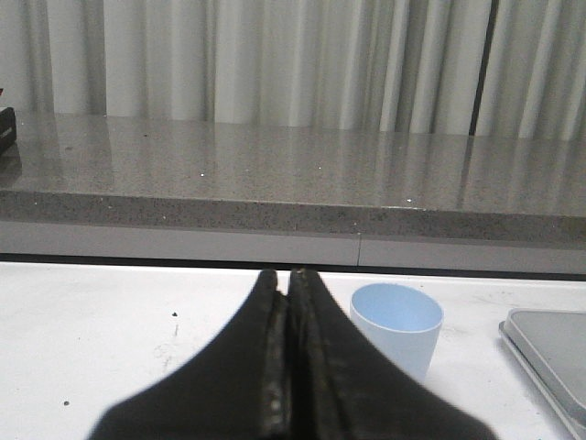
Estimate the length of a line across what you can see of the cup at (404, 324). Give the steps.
Physical size ≈ 7.8 cm
Edges: (358, 290), (434, 347)
Size in pixels = √((434 − 358)² + (347 − 290)²) = 95 px
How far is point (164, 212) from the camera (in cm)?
57.5
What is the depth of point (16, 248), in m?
0.590
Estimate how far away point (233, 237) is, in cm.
59.2
